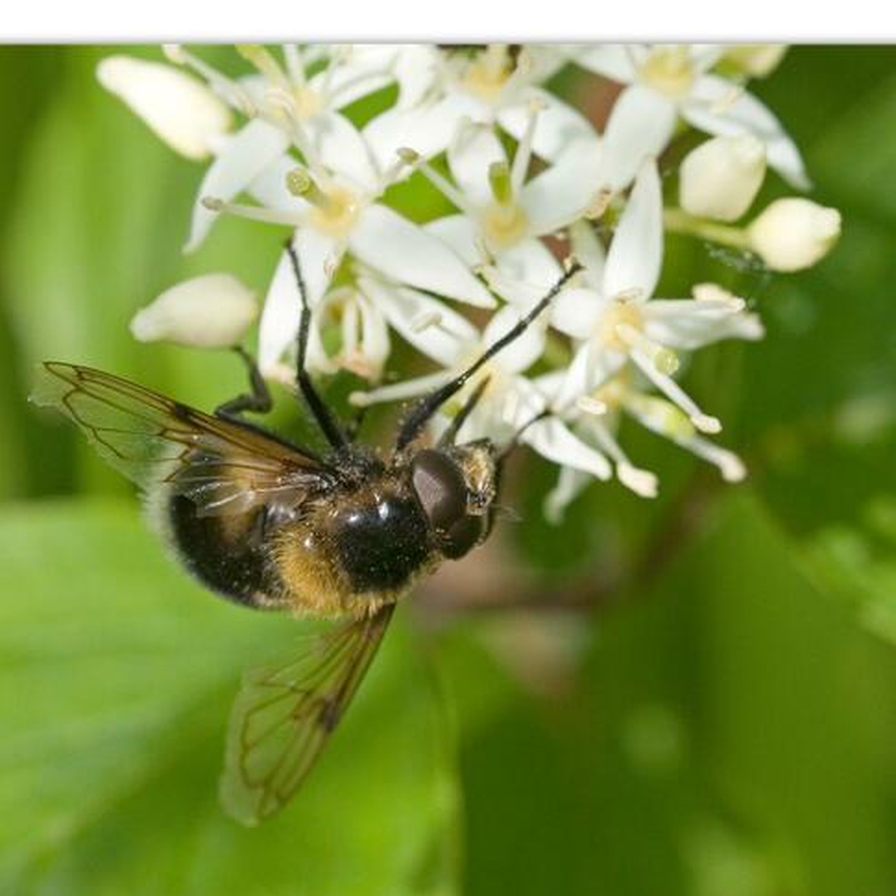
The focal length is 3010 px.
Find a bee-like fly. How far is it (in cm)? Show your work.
Pixel: (294, 534)
Edges: (239, 351), (350, 701)
Size in pixels = √((350 - 239)² + (701 - 351)²) = 367 px
Actual size ≈ 1.4 cm
Distance = focal length × actual size / size in pixels = 3010 × 1.4 / 367 = 11.5 cm
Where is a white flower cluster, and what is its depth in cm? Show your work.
Pixel: (488, 228)
Edges: (100, 78), (815, 261)
Size in pixels = √((815 - 100)² + (261 - 78)²) = 738 px
Actual size ≈ 2.7 cm
Distance = focal length × actual size / size in pixels = 3010 × 2.7 / 738 = 11.0 cm
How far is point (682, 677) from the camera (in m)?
0.143
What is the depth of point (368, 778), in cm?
12.7
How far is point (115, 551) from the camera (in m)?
0.132
